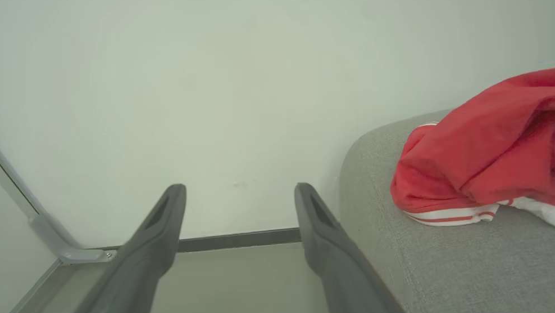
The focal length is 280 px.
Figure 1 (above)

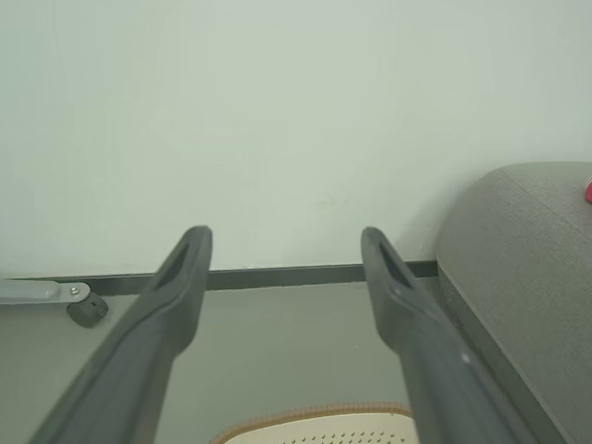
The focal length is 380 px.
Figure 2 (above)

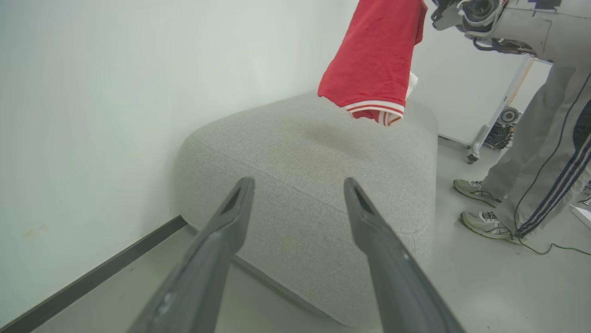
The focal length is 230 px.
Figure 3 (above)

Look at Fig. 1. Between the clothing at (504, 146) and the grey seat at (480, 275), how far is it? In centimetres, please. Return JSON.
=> {"answer_cm": 10.2}
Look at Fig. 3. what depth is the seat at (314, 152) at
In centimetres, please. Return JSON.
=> {"answer_cm": 45.1}
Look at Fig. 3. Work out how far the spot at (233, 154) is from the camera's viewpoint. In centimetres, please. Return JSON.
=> {"answer_cm": 44.4}
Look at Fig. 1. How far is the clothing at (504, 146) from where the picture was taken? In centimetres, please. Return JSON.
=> {"answer_cm": 22.4}
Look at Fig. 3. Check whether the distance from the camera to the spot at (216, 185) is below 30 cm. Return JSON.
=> {"answer": false}
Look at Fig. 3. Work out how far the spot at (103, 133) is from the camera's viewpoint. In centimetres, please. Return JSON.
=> {"answer_cm": 39.3}
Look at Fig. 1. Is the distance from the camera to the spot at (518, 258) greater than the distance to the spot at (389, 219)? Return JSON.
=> {"answer": false}
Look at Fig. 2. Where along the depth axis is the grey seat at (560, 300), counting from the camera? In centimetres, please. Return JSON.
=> {"answer_cm": 50.6}
